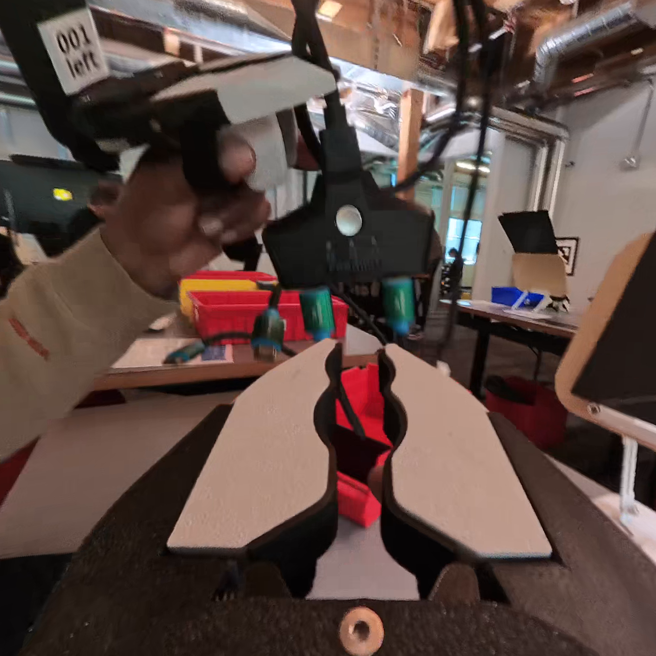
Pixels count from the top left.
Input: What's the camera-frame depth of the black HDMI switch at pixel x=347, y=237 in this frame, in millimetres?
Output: 222 millimetres
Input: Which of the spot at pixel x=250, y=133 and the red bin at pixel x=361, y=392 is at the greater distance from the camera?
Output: the red bin at pixel x=361, y=392
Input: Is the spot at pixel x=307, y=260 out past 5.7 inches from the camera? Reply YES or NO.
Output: YES
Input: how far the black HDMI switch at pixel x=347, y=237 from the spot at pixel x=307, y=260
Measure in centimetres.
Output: 2.7 centimetres
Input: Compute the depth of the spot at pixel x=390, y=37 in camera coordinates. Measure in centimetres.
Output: 418.7 centimetres
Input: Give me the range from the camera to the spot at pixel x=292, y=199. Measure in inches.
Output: 172.1 inches
